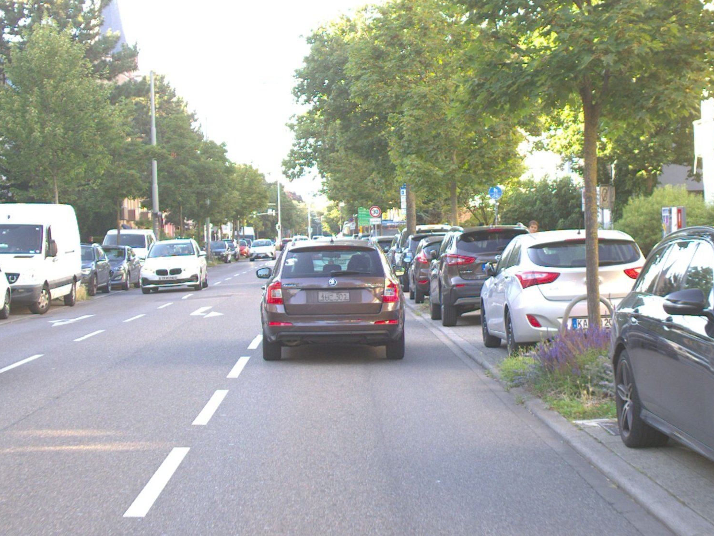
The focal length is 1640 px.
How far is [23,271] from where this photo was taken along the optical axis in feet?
123

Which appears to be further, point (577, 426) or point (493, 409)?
point (493, 409)

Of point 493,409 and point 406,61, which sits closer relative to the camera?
point 493,409

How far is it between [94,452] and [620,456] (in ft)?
12.0

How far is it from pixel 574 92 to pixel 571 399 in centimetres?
321

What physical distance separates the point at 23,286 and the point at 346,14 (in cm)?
1854

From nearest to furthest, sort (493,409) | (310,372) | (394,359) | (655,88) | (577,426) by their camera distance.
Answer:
(577,426) → (493,409) → (655,88) → (310,372) → (394,359)

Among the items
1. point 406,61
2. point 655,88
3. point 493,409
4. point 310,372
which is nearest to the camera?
point 493,409

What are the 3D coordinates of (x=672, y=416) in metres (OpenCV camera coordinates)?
(1.95, 0.91, 10.14)

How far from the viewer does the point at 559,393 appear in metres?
14.9

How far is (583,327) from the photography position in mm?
18085

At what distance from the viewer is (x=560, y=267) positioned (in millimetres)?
18276

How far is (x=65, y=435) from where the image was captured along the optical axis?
41.4 feet

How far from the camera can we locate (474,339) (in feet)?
74.2

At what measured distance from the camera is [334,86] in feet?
163

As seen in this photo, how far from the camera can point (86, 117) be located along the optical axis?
149 feet

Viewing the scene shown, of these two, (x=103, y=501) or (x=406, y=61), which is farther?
(x=406, y=61)

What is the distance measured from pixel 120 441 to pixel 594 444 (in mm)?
3489

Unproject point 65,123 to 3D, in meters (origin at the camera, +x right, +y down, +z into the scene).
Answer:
(-7.84, -3.86, 44.09)

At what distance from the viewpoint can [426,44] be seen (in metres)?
32.0

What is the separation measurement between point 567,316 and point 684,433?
7981mm

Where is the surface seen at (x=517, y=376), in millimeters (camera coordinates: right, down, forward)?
(1556, 1047, 15974)

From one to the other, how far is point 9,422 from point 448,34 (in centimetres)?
2053
